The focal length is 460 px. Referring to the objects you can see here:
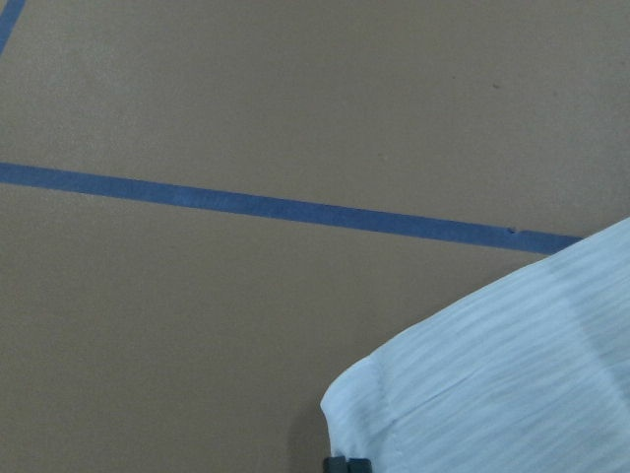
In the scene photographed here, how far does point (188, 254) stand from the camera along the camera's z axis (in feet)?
0.65

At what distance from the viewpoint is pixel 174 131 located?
8.63 inches

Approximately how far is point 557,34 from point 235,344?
0.738 ft

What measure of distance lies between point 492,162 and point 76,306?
0.20 meters

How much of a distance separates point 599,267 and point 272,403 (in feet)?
0.49

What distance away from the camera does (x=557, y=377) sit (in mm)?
179

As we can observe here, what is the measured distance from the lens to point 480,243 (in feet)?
0.66

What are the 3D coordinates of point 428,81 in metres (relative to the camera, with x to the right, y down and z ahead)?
(0.057, -0.079, 0.229)

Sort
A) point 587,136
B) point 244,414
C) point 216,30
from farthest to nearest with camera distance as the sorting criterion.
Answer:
point 216,30 → point 587,136 → point 244,414

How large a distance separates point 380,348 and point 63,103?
191 millimetres

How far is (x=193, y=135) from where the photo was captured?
0.22 m

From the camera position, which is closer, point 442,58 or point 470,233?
point 470,233

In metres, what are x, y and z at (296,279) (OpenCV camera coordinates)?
(-0.008, 0.017, 0.195)

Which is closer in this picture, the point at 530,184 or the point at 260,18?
the point at 530,184

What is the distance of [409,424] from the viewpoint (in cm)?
17.2

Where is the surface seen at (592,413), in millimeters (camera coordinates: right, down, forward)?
(106, 67, 175)

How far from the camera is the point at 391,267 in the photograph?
0.20 meters

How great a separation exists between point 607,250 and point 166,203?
19.5 centimetres

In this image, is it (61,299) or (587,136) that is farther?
(587,136)

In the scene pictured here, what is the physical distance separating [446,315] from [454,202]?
0.05 m

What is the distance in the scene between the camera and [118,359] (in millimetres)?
184

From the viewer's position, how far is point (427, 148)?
0.708 ft

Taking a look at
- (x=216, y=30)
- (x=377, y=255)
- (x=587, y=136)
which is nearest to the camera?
(x=377, y=255)
